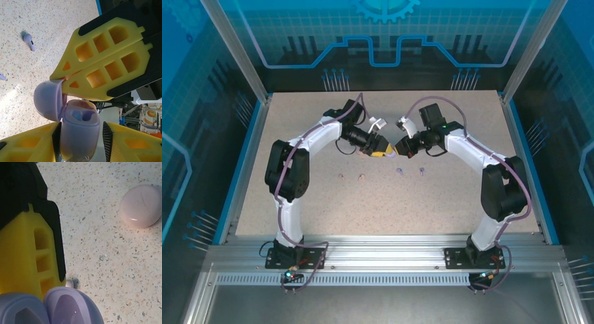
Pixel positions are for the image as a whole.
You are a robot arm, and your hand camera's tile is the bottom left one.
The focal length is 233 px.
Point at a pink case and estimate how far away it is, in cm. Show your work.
Position in the image: (141, 205)
Edge pixels: (125, 223), (160, 188)
Size in the image = √((160 − 125)² + (223 − 188)²) = 49 px
Physical size ≈ 5.1 cm
Depth = focal length × physical size / size in the image = 233 × 5.1 / 49 = 24.3 cm
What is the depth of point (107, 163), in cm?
30.8
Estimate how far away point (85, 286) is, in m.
0.270
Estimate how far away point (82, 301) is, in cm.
8.8
